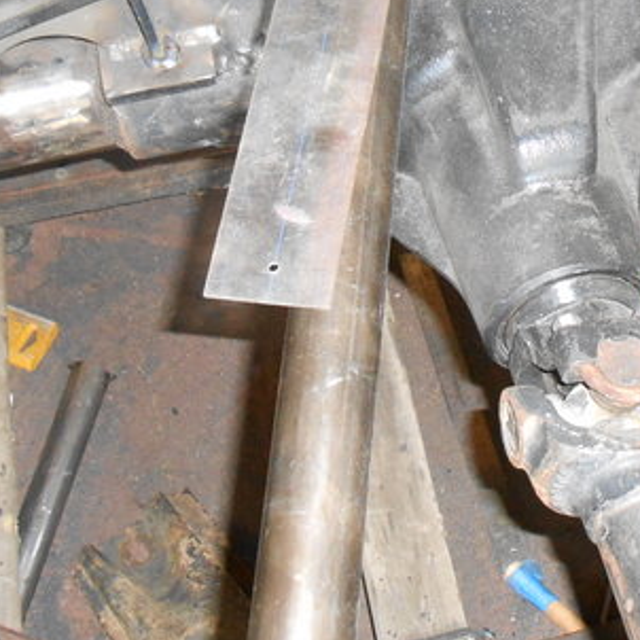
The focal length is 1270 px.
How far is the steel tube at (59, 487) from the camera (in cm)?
122.4
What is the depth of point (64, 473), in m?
1.206
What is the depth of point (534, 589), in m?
1.163
